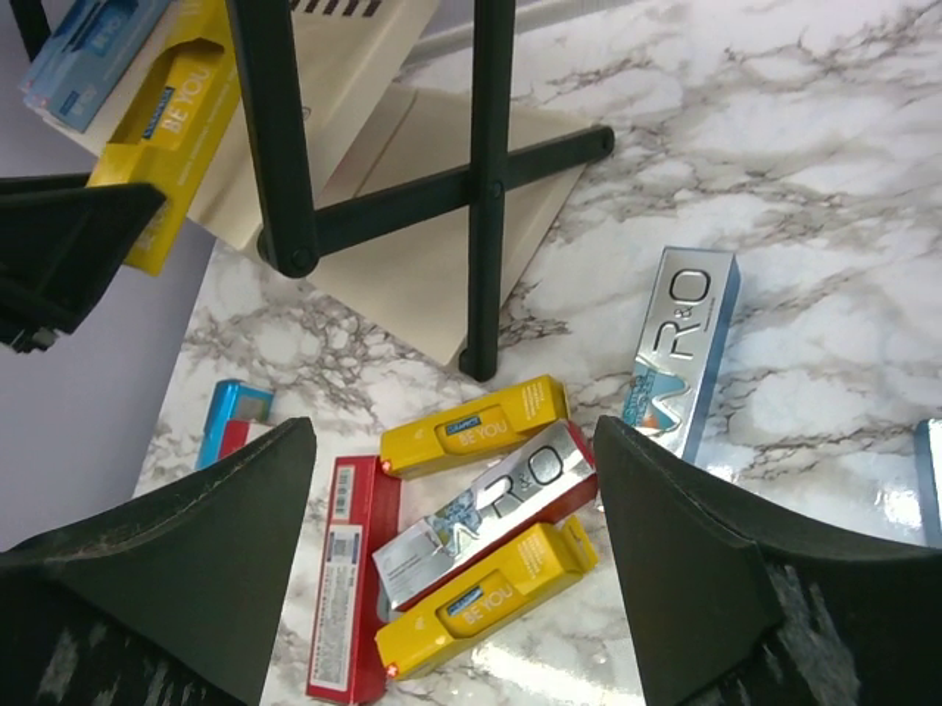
How far laterally do the gripper fingers have to travel to be aligned with the yellow toothpaste box located at 162,146? Tell me briefly. -> About 0.157 m to the left, I think.
State the lateral offset of the red box located at 345,672 with respect to the gripper tips. Tell me briefly. -> 0.091 m to the left to line up with the red box located at 345,672.
Find the distance between the yellow toothpaste box located at 162,146 and the camera. Tell me briefly. -> Somewhere near 0.301 m.
